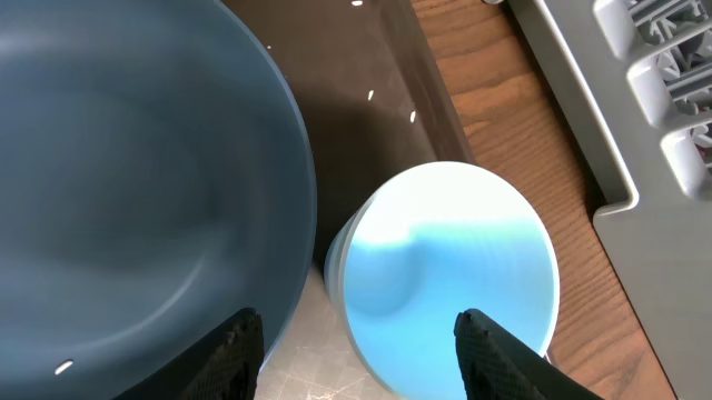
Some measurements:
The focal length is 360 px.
Operator: Tell me if the spot at pixel 414,32 is nearer to the camera than 39 cm. (yes/no)
Robot: yes
Operator: Report the depth value at the spot at pixel 462,77.
Robot: 22.7 cm
Operator: In the actual world, the spot at pixel 573,147 is how far from the spot at pixel 462,77?
Robot: 9.1 cm
Operator: In terms of depth, which comes first from the camera: the spot at pixel 682,342 or the spot at pixel 88,248?
Robot: the spot at pixel 88,248
Operator: quick check: the spot at pixel 131,222 or the spot at pixel 573,147 closer to cam?
Robot: the spot at pixel 131,222
Operator: Give me the range from the camera to the spot at pixel 454,120.
Robot: 20.9 cm
